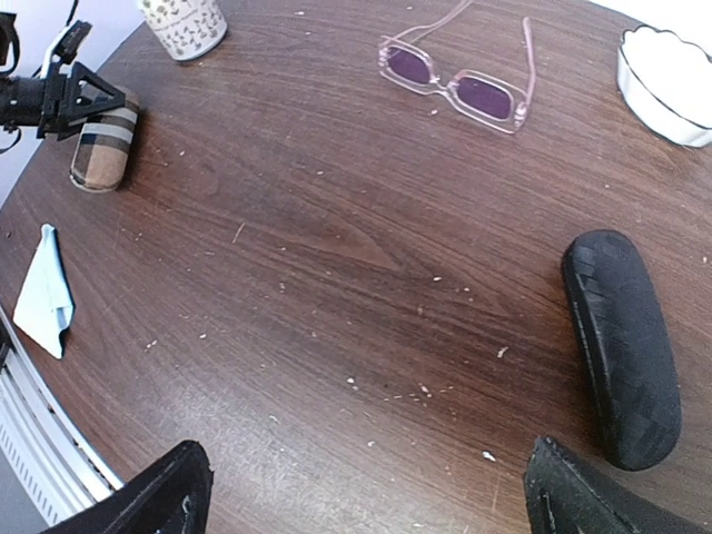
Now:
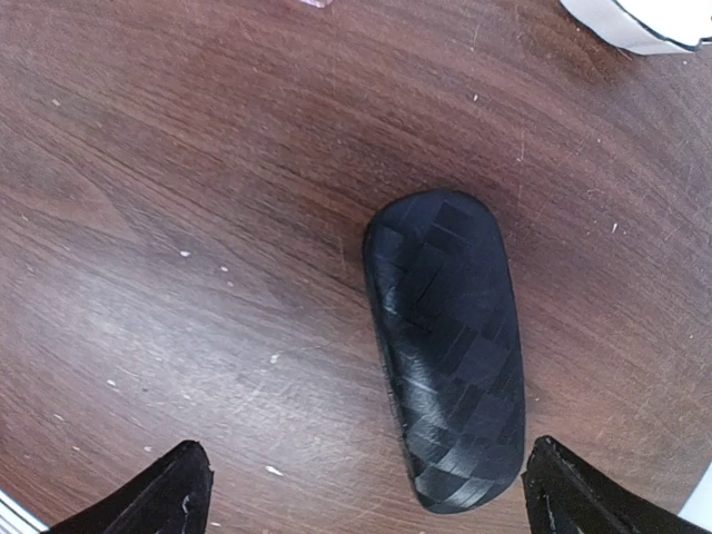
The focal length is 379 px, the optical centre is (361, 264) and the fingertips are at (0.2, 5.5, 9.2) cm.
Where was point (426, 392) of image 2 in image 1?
[614, 344]
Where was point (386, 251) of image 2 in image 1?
[580, 257]
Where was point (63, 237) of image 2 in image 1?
[326, 264]
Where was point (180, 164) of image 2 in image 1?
[432, 220]
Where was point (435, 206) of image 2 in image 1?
[603, 235]
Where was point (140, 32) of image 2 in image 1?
[389, 137]
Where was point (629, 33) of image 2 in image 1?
[688, 132]
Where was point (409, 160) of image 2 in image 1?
[577, 223]
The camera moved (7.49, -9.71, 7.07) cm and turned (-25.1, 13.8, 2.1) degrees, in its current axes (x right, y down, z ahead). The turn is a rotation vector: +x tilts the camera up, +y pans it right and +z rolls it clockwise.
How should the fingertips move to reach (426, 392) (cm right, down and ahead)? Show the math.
Same point in image 1: (614, 344)
Lens distortion: significant, but it mostly cancels in the depth
Corrected for the turn = (614, 344) rotated by (25.1, -13.8, -2.1) degrees = (499, 168)
Parallax in y = 168 − 392 = -224 px
Pixels from centre = 168 − 264 = -96 px
Depth = (focal length × move down − pixels from centre × move ahead) ÷ parallax = (379 × (-9.71) − (-96) × 7.07) ÷ (-224) = (-3680.09 − (-678.72)) ÷ (-224) = -3001.37 ÷ (-224) = 13.4 cm
Right of the camera ≈ 2.4 cm
Down from the camera ≈ 4.8 cm
Offset = (right, down, depth) − fingertips = (2.4, 4.8, 13.4) − (0.2, 5.5, 9.2) = (2.2, -0.7, 4.2) cm
If I closed now, would that point be between the fingertips? no
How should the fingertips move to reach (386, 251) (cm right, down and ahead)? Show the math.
Same point in image 1: (580, 257)
Lens distortion: significant, but it mostly cancels in the depth
Corrected for the turn = (580, 257) rotated by (25.1, -13.8, -2.1) degrees = (483, 81)
Parallax in y = 81 − 251 = -170 px
Pixels from centre = 81 − 264 = -183 px
Depth = (focal length × move down − pixels from centre × move ahead) ÷ parallax = (379 × (-9.71) − (-183) × 7.07) ÷ (-170) = (-3680.09 − (-1293.81)) ÷ (-170) = -2386.28 ÷ (-170) = 14.0 cm
Right of the camera = (x − centre x) × depth ÷ focal length = (386 − 361) × 14.0 ÷ 379 = 0.9 cm
Down from the camera = (y − centre y) × depth ÷ focal length = (251 − 264) × 14.0 ÷ 379 = -0.5 cm
Offset = (right, down, depth) − fingertips = (0.9, -0.5, 14.0) − (0.2, 5.5, 9.2) = (0.7, -6.0, 4.8) cm
If I closed now, would that point be between the fingertips? no
